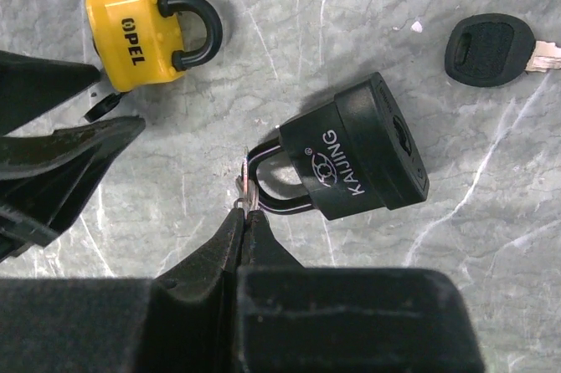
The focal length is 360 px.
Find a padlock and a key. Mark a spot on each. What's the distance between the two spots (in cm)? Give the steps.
Padlock: pixel (348, 146), depth ≈ 15.2 cm
Key: pixel (494, 48), depth ≈ 13.6 cm
Offset across the image ≈ 6.3 cm
Depth offset = 15.2 − 13.6 = 1.6 cm
Total distance = √(offset across the image² + depth offset²) = √(6.3² + 1.6²) = 6.5 cm
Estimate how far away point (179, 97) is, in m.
0.21
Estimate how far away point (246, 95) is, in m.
0.19
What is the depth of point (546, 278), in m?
0.17
